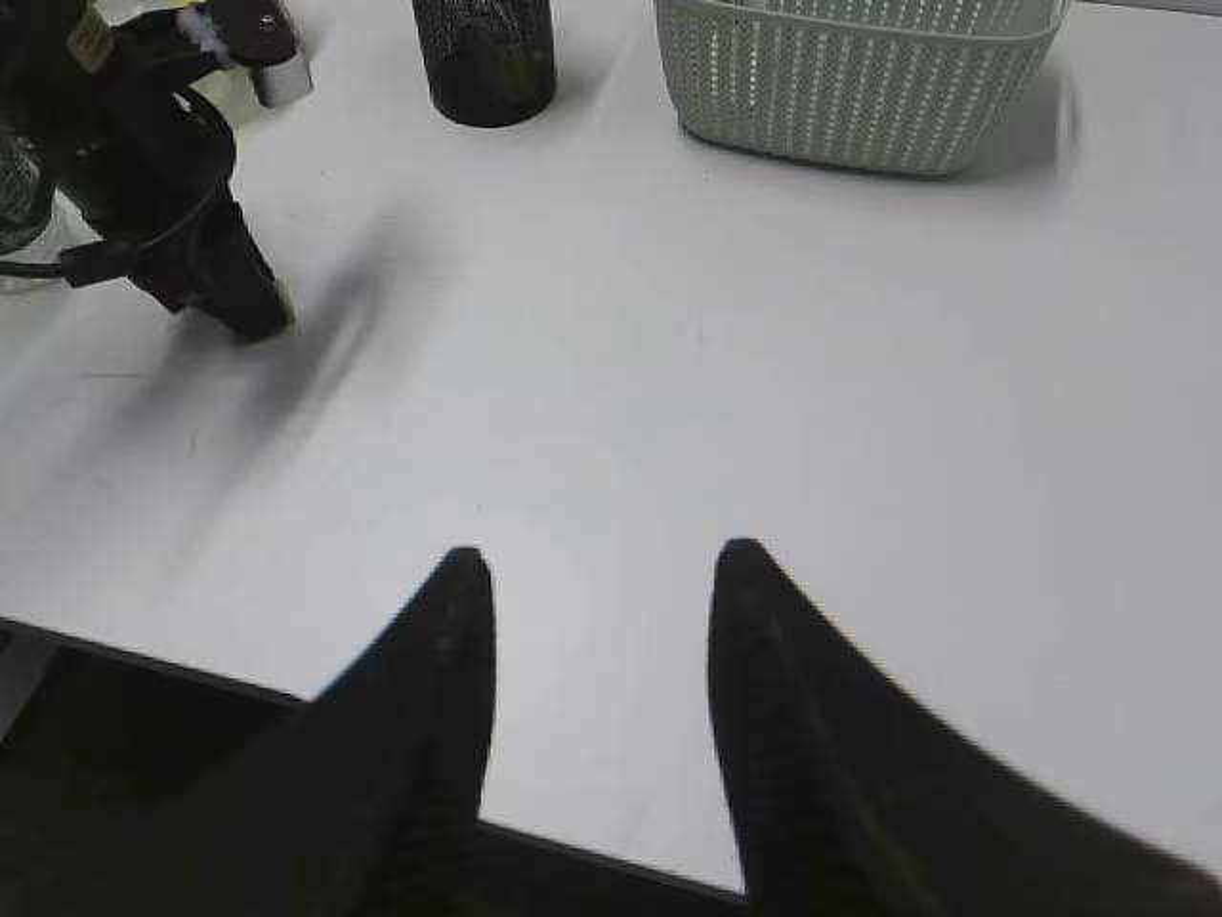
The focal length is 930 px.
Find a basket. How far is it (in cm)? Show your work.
Pixel: (862, 77)
Opposite edges: (669, 88), (1022, 88)
Size in the image = 1022 - 669 = 353 px
Real size ≈ 17.4 cm
Depth = focal length × real size / size in the image = 930 × 17.4 / 353 = 45.8 cm
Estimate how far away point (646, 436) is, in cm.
40.0
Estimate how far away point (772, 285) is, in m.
0.45
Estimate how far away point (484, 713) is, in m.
0.11
